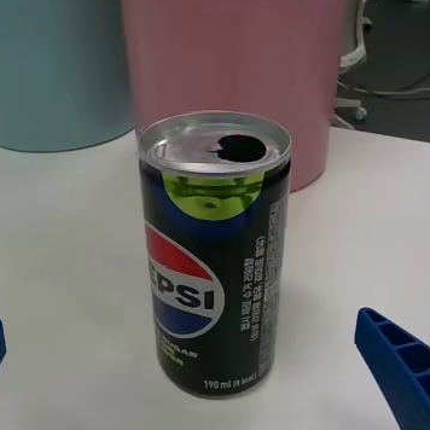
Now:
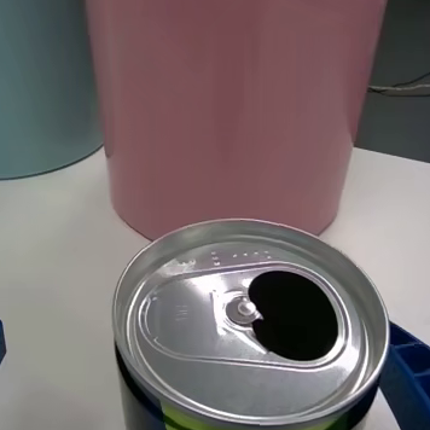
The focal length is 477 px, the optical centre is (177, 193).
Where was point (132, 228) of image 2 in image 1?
hidden
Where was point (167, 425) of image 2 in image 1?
[166, 188]
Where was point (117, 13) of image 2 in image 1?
[146, 10]
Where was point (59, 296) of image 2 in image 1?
[98, 223]
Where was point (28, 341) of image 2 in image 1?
[75, 249]
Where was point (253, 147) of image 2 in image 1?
[244, 108]
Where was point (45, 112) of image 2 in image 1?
[87, 97]
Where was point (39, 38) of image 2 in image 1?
[85, 37]
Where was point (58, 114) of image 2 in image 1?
[97, 98]
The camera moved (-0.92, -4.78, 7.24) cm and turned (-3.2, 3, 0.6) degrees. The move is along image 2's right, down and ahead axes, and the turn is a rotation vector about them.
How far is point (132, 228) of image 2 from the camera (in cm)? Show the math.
Match in image 1: hidden, so can't triangulate
Depth by eye ≈ 27.9 cm
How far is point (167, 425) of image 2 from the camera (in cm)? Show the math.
Match in image 1: (166, 188)
Lens distortion: small
Corrected for the turn = (166, 188) rotated by (3.2, -3, -0.6) degrees = (141, 162)
Shift in y = 162 - 425 = -263 px
Pixels from centre = 162 - 193 = -31 px
Depth = (focal length · move down - pixels from centre · move ahead) / shift = (477 · (-4.78) - (-31) · 7.24) / (-263) = (-2280.06 - (-224.44)) / (-263) = -2055.62 / (-263) = 7.8 cm
